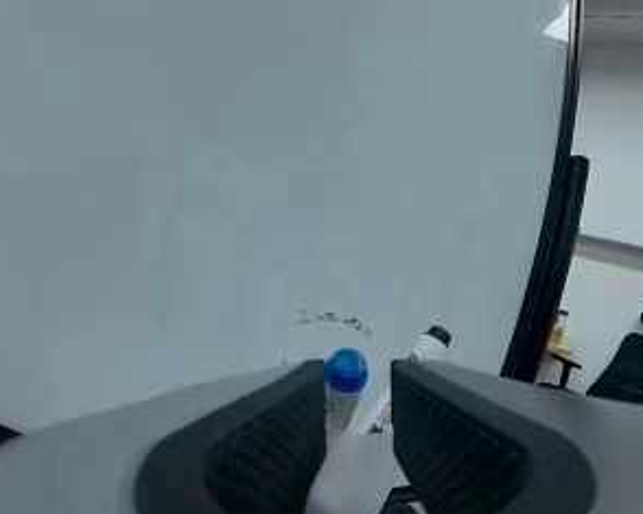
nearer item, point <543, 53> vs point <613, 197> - point <543, 53>
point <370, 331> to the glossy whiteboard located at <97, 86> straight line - 21 centimetres
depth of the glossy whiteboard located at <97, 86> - 14 centimetres
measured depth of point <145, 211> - 16 centimetres
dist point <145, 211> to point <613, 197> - 268 centimetres
